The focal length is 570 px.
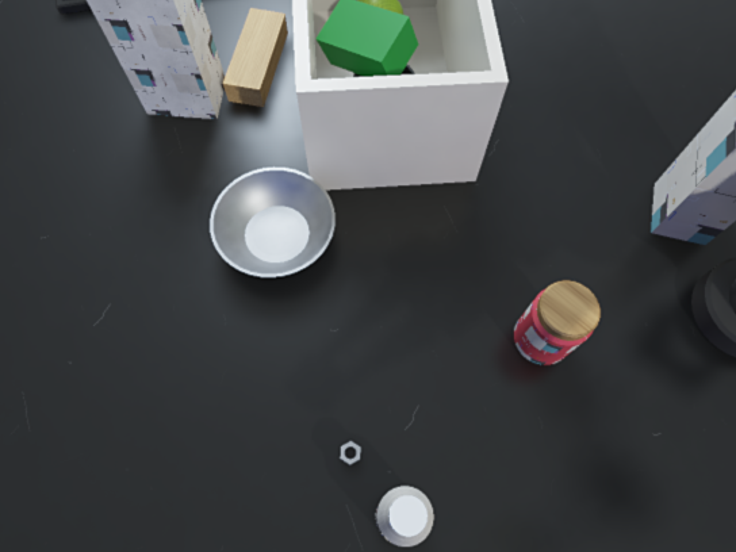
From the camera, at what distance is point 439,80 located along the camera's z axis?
0.54 metres

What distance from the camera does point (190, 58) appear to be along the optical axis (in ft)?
2.09

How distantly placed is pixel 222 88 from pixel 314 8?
7.05 inches

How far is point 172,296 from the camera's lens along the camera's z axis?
63.3 cm

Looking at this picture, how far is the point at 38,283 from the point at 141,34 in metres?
0.29

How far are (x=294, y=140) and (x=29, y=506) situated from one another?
48.7 centimetres

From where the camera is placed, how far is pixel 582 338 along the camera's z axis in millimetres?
532

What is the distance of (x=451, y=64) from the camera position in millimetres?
730

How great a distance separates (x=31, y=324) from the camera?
619 millimetres

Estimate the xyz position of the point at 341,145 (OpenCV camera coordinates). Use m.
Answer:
(-0.028, -0.139, 0.611)

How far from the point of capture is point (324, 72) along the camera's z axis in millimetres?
758

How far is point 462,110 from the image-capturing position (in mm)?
573

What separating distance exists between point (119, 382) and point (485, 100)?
1.545ft

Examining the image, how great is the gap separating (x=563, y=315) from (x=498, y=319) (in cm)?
10.9

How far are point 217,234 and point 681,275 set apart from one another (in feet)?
1.74

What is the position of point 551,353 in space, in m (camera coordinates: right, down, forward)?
(0.183, 0.078, 0.561)

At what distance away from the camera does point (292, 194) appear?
67.0 cm

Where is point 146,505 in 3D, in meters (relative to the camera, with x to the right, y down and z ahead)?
(-0.214, 0.222, 0.546)
